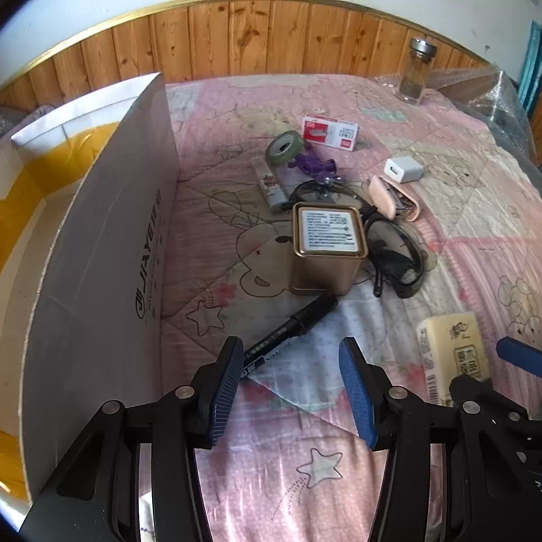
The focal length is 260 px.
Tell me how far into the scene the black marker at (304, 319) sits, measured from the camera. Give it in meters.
0.170 meters

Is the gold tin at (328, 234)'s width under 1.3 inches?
no

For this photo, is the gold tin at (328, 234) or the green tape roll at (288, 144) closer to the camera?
the gold tin

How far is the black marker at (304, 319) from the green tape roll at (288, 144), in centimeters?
20.1 centimeters

